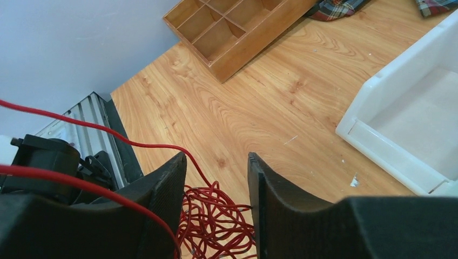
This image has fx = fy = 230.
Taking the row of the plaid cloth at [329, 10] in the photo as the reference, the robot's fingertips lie below it.
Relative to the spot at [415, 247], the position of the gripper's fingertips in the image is higher.
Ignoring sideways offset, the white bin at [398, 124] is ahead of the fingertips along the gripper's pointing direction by 106 millimetres.
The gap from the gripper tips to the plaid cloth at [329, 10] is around 393 millimetres.
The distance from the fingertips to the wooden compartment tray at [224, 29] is 377 millimetres.
